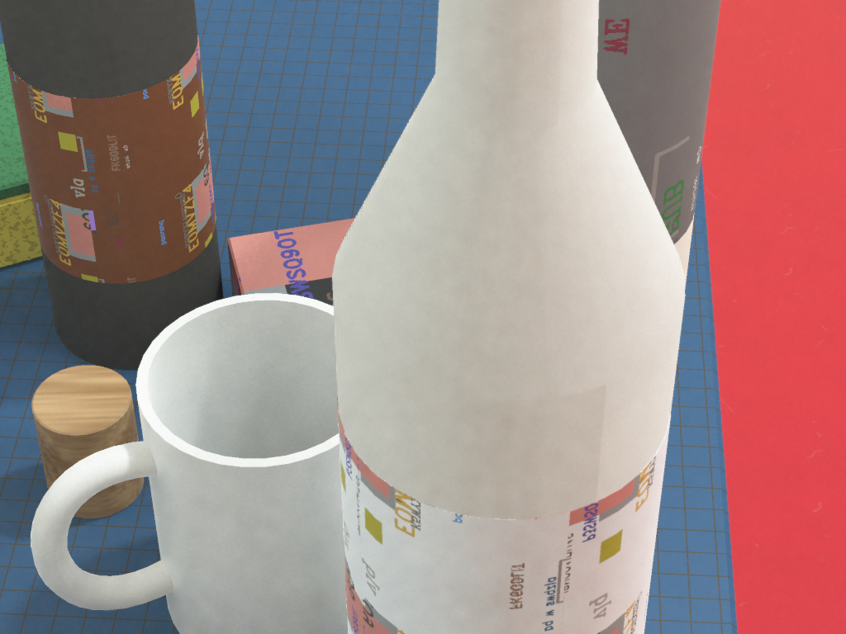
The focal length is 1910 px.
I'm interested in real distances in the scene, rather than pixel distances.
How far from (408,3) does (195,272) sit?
22.8 cm

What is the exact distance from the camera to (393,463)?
0.411 meters

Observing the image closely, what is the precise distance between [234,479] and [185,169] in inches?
5.64

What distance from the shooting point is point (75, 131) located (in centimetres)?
58.9

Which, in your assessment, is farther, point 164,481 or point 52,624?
point 52,624

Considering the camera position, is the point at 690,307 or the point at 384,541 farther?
the point at 690,307

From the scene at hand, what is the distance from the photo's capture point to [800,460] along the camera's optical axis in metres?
1.840

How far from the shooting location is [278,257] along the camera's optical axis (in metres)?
0.657

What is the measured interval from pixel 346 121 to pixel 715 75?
1.605m

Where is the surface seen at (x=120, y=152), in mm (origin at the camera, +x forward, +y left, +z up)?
(595, 94, 51)

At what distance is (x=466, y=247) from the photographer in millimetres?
376

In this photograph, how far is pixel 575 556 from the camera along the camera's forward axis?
422 mm

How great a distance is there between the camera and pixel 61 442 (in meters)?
0.585

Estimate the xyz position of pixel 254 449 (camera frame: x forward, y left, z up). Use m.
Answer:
(0.591, 0.052, -0.041)

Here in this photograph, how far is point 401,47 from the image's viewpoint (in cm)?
80.0

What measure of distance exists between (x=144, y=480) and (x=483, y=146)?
285 mm

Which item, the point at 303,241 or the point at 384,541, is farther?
the point at 303,241
